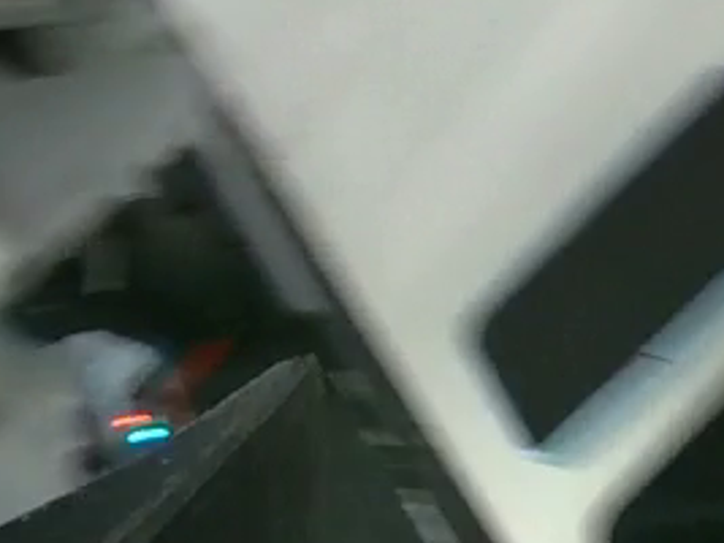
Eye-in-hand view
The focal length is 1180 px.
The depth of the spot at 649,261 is 399 mm.
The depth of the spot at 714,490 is 353 mm.
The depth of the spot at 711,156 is 395 mm.
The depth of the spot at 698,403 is 376 mm.
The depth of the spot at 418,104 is 530 mm.
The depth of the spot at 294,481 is 136 mm.
